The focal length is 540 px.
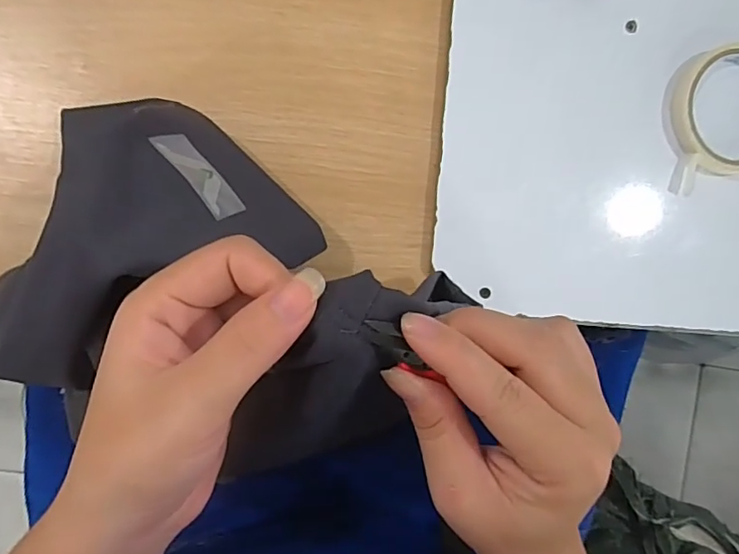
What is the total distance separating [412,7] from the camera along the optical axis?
1.218ft

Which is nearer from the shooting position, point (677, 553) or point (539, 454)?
point (539, 454)

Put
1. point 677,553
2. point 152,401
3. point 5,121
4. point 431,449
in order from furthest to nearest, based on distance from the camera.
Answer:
1. point 677,553
2. point 5,121
3. point 431,449
4. point 152,401

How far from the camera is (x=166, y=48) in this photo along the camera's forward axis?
1.175 ft

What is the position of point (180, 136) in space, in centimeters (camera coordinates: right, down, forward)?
(-10.3, -7.7, 30.1)

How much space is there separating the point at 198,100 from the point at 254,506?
27.4cm

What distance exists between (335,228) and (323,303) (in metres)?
0.186

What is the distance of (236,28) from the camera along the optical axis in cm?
36.1

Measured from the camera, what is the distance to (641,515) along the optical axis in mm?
912

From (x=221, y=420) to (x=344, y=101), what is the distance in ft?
0.830

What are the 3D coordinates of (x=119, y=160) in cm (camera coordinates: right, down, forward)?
(-12.2, -5.7, 27.1)

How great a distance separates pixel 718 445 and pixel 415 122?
1.242 meters

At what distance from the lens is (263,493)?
0.375m

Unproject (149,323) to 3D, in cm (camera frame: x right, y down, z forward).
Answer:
(-7.6, 1.6, 19.1)

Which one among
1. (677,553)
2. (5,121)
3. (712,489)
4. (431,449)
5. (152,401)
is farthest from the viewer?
(712,489)

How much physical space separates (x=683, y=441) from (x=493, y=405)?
4.194ft

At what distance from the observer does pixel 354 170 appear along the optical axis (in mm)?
368

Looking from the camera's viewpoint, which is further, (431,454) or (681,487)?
(681,487)

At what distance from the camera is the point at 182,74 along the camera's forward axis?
0.358 m

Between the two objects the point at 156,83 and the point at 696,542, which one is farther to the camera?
the point at 696,542

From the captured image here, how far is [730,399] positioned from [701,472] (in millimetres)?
181

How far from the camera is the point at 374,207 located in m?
0.370

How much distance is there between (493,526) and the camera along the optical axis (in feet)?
0.652
